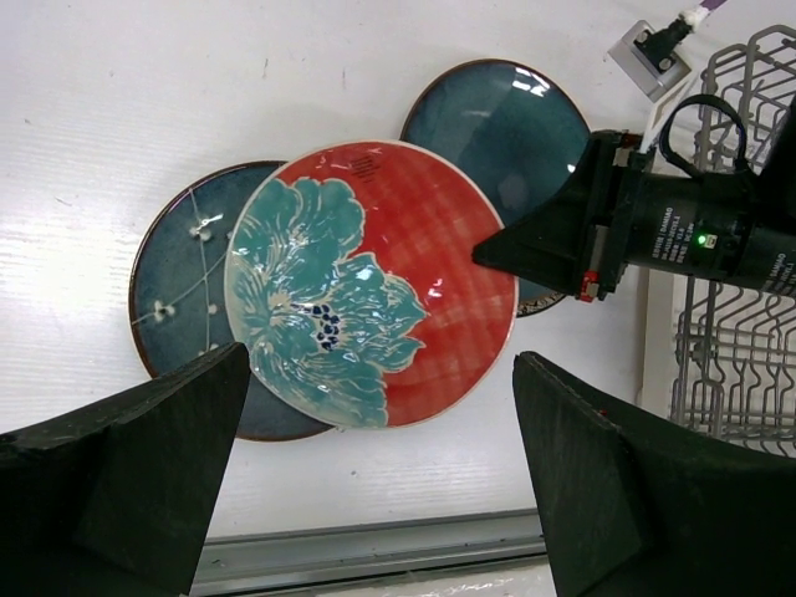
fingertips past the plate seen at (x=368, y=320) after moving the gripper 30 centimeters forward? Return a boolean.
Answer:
true
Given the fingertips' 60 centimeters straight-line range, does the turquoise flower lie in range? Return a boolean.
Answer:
true
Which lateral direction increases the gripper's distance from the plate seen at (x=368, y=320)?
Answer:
right
